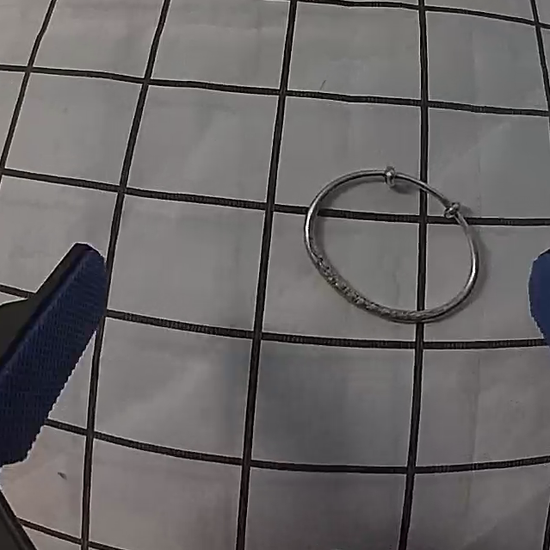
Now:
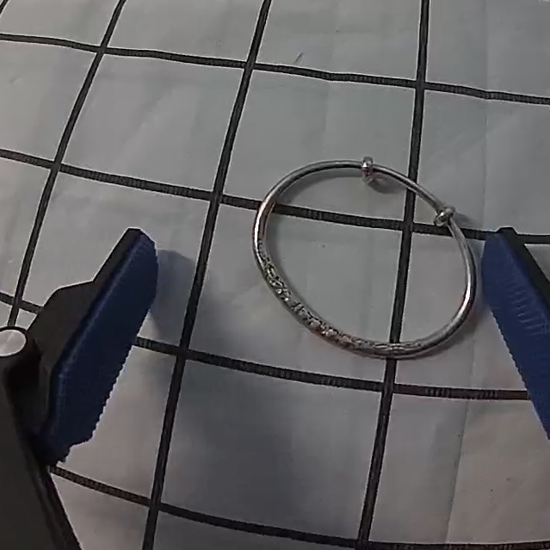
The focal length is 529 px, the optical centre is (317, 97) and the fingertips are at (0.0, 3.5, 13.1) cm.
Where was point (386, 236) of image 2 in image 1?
[406, 227]
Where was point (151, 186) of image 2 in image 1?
[213, 201]
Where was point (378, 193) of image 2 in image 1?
[398, 194]
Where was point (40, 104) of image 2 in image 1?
[95, 134]
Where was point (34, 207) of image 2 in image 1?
[107, 227]
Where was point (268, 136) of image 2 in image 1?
[305, 151]
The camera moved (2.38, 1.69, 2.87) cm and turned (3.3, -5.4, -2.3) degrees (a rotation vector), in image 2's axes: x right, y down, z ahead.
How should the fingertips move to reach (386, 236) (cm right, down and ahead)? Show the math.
In image 1: (406, 227)
Lens distortion: small
With the camera's turn undone = (406, 227) rotated by (-3.3, 5.4, 2.3) degrees = (454, 267)
Shift in x = 454 − 386 = 68 px
Pixels from centre = 454 − 317 = 137 px
Depth = (focal length × move right − pixels from centre × move ahead) / shift = (529 × 2.38 − 137 × 2.87) / 68 = (1259.02 − 393.19) / 68 = 865.83 / 68 = 12.7 cm
Right of the camera = (x − centre x) × depth / focal length = (386 − 317) × 12.7 / 529 = 1.7 cm
Down from the camera = (y − centre y) × depth / focal length = (236 − 97) × 12.7 / 529 = 3.3 cm
From the fingertips = (right, down, depth) − fingertips = (1.7, 3.3, 12.7) − (0.0, 3.5, 13.1) = (1.7, -0.2, -0.4) cm
Between the fingers? yes
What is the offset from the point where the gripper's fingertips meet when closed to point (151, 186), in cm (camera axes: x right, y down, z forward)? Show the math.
In image 1: (213, 201)
Lens distortion: small
With the camera's turn undone = (213, 201) rotated by (-3.3, 5.4, 2.3) degrees = (258, 228)
Shift in x = 258 − 151 = 107 px
Pixels from centre = 258 − 317 = -59 px
Depth = (focal length × move right − pixels from centre × move ahead) / shift = (529 × 2.38 − (-59) × 2.87) / 107 = (1259.02 − (-169.33)) / 107 = 1428.35 / 107 = 13.3 cm
Right of the camera ≈ -4.4 cm
Down from the camera ≈ 2.3 cm
From the fingertips = (right, down, depth) − fingertips = (-4.4, 2.3, 13.3) − (0.0, 3.5, 13.1) = (-4.4, -1.2, 0.2) cm
Between the fingers? maybe
